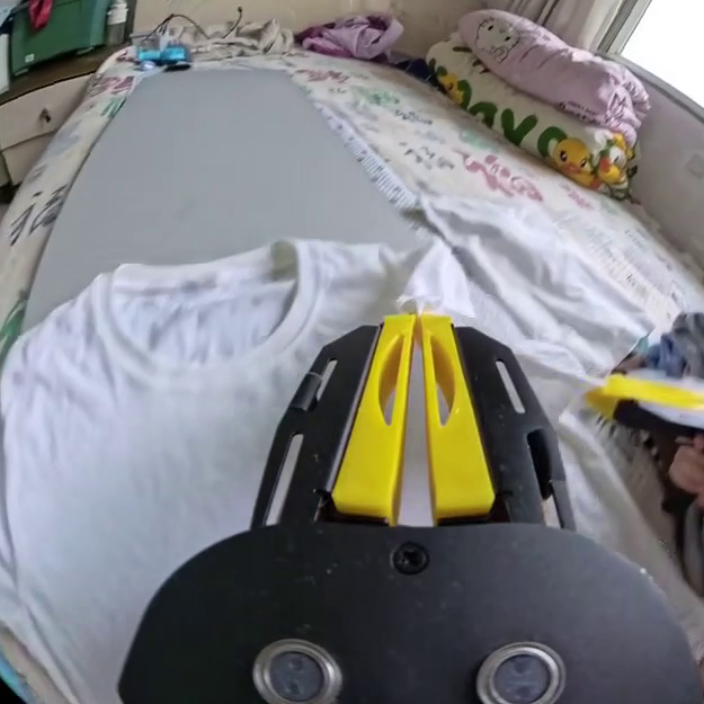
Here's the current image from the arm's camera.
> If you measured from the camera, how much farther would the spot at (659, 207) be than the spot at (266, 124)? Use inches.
14.0
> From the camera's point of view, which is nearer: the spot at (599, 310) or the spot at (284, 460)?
spot at (284, 460)
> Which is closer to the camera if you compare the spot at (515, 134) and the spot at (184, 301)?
spot at (184, 301)
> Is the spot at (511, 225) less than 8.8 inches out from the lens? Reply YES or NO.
NO.
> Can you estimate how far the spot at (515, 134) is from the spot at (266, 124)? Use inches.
33.1
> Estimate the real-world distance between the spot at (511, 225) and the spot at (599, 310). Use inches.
7.0
